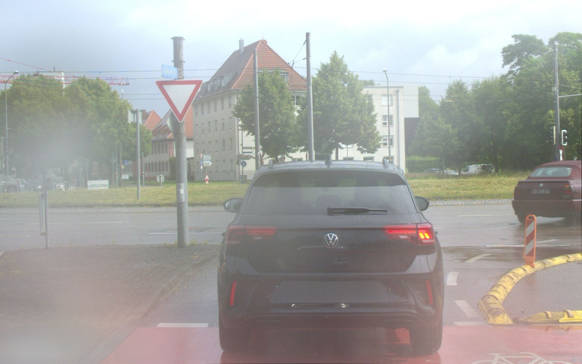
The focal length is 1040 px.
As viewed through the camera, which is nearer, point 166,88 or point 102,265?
point 102,265

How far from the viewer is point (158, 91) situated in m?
18.0

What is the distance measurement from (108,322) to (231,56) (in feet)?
28.9

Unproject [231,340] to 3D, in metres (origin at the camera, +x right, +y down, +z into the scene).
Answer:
(-0.42, 1.18, 7.61)

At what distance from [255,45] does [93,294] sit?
7647 millimetres

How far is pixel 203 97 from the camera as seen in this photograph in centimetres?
1810

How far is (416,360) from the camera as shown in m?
7.58

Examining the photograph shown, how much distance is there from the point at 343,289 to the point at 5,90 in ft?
9.72

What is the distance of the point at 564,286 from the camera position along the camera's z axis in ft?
46.4

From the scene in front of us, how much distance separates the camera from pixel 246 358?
24.9ft

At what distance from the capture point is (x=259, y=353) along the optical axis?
766 cm

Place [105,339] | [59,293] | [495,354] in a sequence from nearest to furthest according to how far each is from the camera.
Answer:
1. [495,354]
2. [105,339]
3. [59,293]

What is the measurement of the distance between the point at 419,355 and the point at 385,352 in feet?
0.96

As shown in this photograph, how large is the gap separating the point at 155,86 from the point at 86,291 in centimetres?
696

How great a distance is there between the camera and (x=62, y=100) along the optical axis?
58.5 ft

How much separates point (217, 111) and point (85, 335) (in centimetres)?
922

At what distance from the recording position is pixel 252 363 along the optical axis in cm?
769

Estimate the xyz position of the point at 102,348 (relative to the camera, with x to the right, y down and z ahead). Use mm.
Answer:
(-1530, 1388, 8520)

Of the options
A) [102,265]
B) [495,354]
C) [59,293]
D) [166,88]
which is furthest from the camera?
[166,88]

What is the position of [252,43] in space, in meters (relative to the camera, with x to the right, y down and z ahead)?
(-0.64, -2.34, 18.08)

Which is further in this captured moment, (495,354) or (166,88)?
(166,88)

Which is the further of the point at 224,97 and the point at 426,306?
the point at 224,97

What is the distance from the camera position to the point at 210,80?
59.4ft
